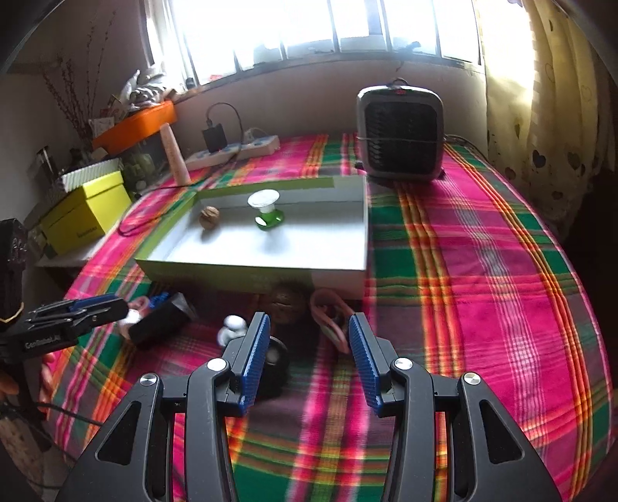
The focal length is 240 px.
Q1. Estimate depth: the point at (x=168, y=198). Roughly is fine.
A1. around 0.42m

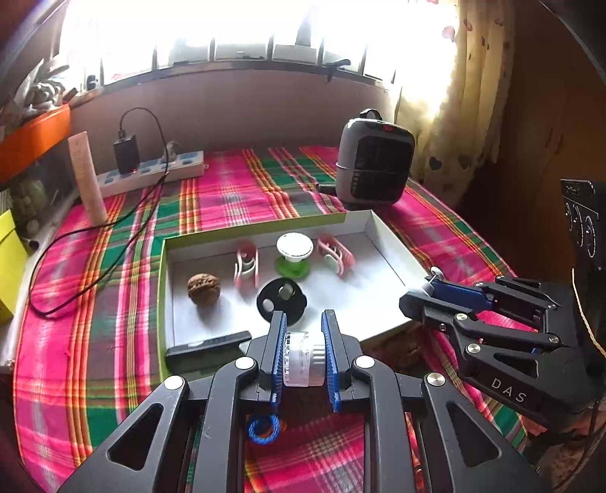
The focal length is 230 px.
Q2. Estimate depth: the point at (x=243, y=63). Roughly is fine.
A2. around 0.39m

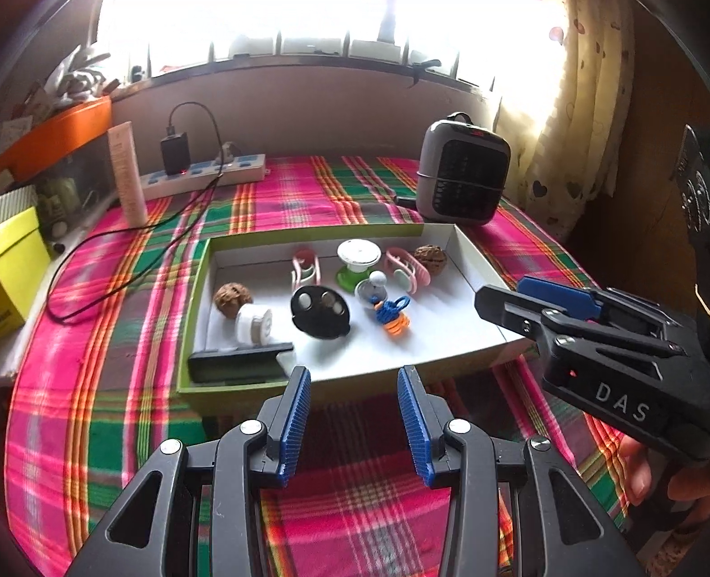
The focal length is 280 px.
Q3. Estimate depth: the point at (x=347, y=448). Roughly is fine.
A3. around 0.14m

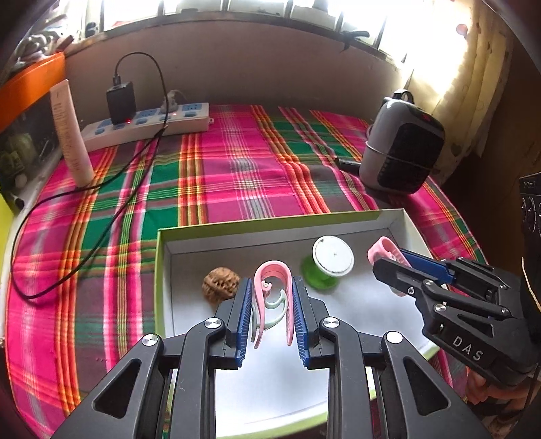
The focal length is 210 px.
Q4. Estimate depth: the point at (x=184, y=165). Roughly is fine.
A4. around 0.24m

